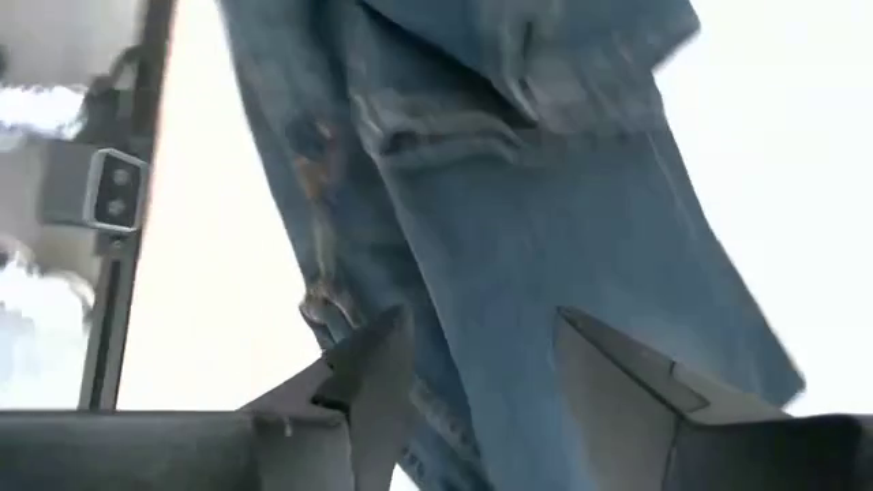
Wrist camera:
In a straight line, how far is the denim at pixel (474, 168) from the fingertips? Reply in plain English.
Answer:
My estimate: 14.9 cm.
